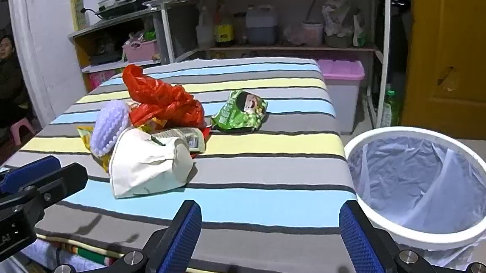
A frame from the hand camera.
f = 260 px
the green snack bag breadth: 5.5 cm
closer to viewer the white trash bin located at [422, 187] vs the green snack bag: the green snack bag
